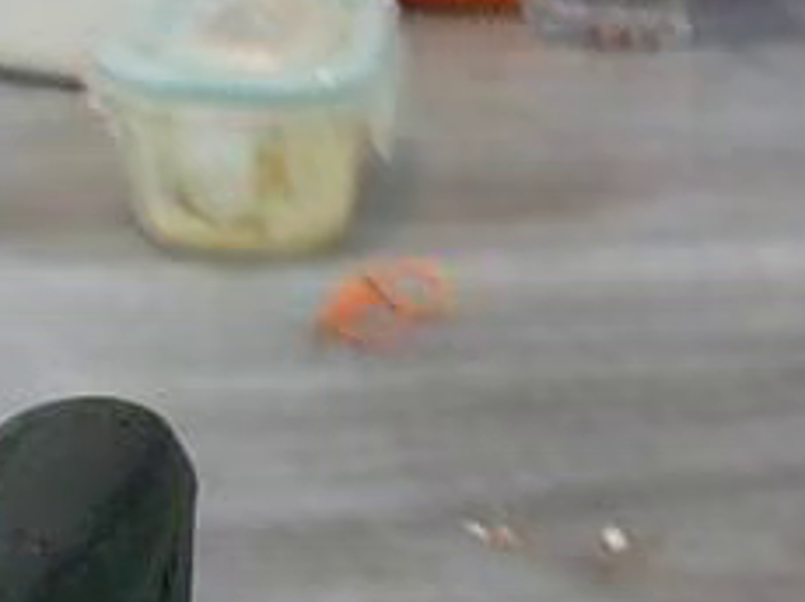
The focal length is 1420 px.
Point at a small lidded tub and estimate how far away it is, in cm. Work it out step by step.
Location: (246, 103)
Edge pixels: (103, 113), (397, 113)
Size in the image = 397 - 103 = 294 px
Real size ≈ 6.8 cm
Distance = focal length × real size / size in the image = 1420 × 6.8 / 294 = 32.8 cm
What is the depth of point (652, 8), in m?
0.496
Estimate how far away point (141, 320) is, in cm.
30.4
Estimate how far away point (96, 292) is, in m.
0.314
